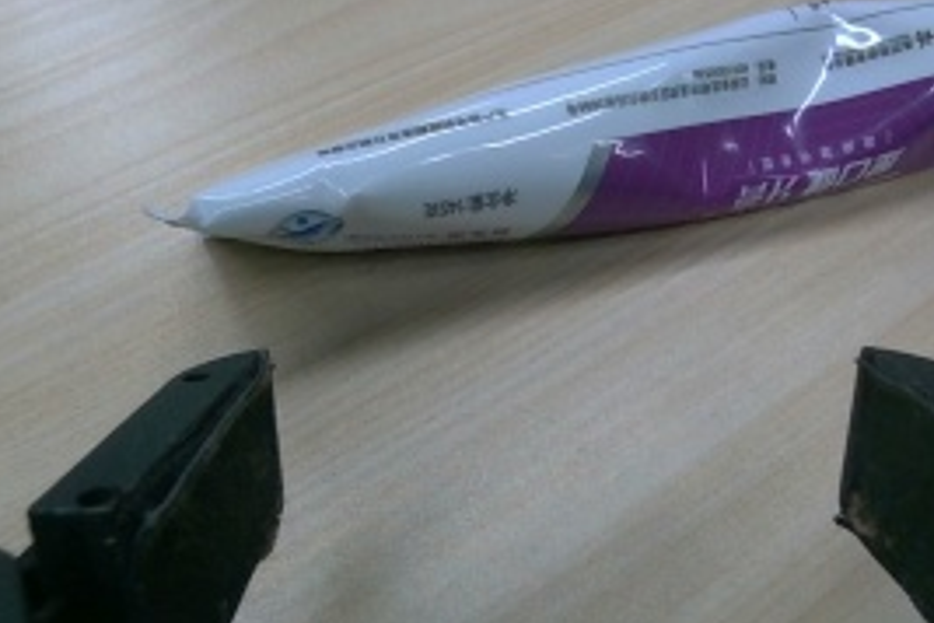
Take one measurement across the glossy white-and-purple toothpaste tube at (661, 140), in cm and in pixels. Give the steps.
True span ~ 3.4 cm
Endpoints: (640, 49), (681, 223)
Span in the image = sqrt((681 - 640)**2 + (223 - 49)**2) = 179 px
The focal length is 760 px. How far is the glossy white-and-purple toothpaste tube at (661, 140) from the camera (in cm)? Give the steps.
Distance from the camera = focal length * true span / span in the image = 760 * 3.4 / 179 = 14.4 cm
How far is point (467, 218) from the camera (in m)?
0.136
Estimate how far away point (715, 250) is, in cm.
15.5
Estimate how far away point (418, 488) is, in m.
0.129
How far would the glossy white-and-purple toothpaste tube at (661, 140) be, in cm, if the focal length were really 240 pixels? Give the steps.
Distance from the camera = focal length * true span / span in the image = 240 * 3.4 / 179 = 4.6 cm
